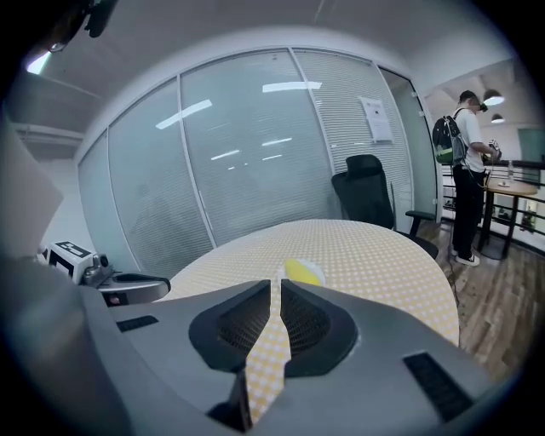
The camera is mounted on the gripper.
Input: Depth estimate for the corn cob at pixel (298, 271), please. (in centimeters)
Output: Maybe 31.9 cm.
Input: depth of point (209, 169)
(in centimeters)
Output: About 89.5 cm.
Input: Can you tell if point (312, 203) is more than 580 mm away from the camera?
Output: yes
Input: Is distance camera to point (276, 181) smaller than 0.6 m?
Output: no
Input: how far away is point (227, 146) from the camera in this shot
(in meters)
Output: 0.870 m.
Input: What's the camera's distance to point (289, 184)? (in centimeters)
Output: Close to 96.1 cm.
